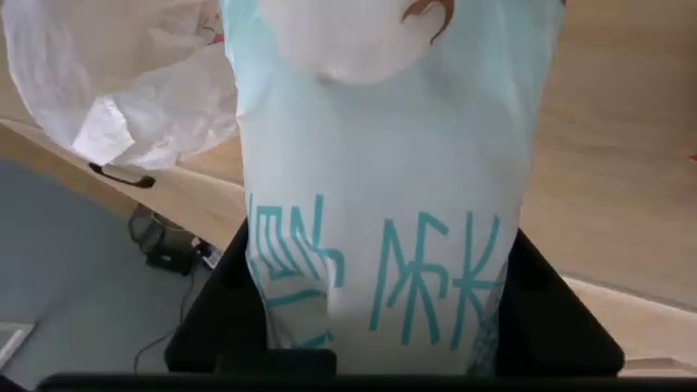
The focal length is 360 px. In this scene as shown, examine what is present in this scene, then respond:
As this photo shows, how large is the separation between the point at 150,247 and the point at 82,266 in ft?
0.974

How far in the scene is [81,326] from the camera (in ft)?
4.293

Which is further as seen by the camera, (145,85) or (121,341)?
(121,341)

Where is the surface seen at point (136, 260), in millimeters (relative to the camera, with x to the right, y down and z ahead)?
(-837, 259, 1404)

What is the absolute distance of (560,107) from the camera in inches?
12.35

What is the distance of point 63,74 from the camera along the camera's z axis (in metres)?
0.399

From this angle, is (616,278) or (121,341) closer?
(616,278)

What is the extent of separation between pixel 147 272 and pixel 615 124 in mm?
1509

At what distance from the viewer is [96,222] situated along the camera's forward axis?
152.5cm

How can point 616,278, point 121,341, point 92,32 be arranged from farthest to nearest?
point 121,341, point 92,32, point 616,278

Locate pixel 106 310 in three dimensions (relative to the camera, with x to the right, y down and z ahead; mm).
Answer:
(-902, 431, 1319)

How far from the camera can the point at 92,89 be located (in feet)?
1.379

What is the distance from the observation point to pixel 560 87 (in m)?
0.322

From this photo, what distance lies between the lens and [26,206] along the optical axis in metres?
1.643

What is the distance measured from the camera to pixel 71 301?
1365mm

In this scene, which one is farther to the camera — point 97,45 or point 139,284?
point 139,284

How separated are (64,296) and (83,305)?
0.105 metres

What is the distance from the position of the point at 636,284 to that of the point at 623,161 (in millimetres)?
100

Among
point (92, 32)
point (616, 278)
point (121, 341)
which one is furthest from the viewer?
point (121, 341)

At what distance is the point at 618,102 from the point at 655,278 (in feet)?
0.503

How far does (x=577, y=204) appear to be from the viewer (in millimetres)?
272

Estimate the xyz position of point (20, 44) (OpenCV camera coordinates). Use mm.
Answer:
(-331, -154, 357)

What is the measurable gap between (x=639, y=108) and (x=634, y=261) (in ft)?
0.460
